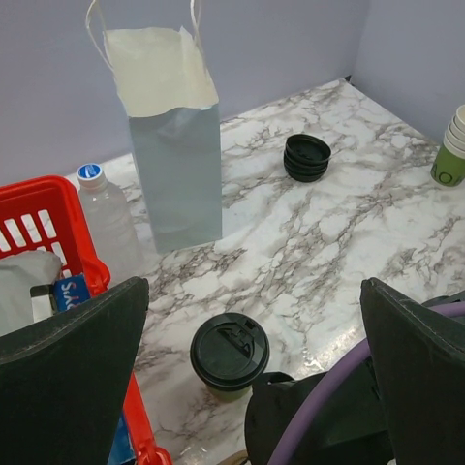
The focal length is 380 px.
- The red basket at <21, 225> and the black lid at <231, 353>, which one is more close to the robot fingers?
= black lid
